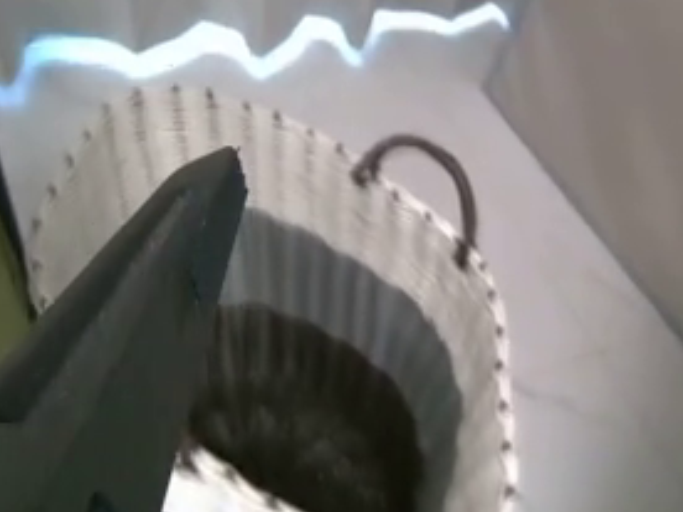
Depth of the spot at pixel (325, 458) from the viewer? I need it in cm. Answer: around 104.8 cm
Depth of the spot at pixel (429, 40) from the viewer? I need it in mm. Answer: around 1637 mm
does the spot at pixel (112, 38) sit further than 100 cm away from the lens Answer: yes
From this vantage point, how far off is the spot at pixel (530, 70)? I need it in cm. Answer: around 146.6 cm
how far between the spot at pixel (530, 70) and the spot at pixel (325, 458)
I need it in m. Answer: around 0.826 m
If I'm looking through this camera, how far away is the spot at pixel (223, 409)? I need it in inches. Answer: around 43.0 in
